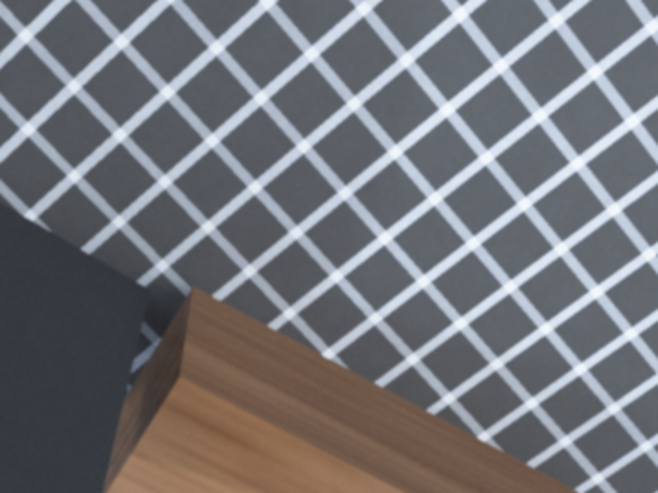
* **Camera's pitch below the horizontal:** 69 degrees
